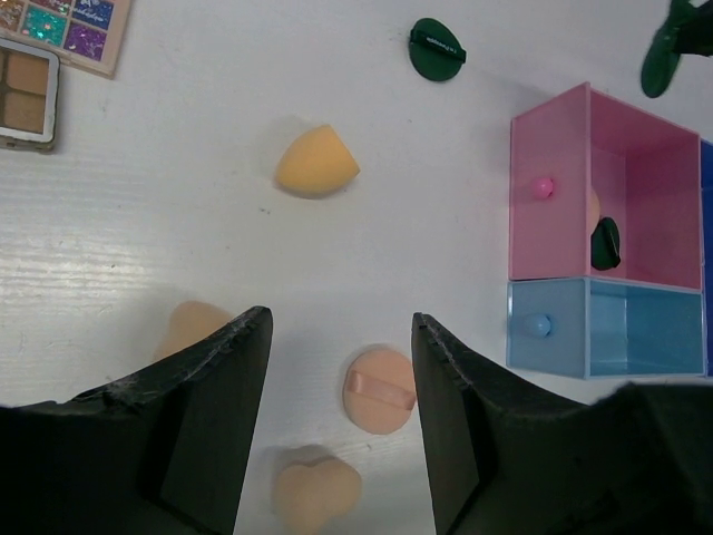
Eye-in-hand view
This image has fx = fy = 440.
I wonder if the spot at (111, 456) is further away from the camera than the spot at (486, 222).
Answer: no
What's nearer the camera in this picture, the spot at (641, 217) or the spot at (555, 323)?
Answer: the spot at (555, 323)
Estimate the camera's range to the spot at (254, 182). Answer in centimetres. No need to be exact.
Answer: 28 cm
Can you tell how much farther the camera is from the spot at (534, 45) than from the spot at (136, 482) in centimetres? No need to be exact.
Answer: 36 cm
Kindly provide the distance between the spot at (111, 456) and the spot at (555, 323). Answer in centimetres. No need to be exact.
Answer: 34 cm
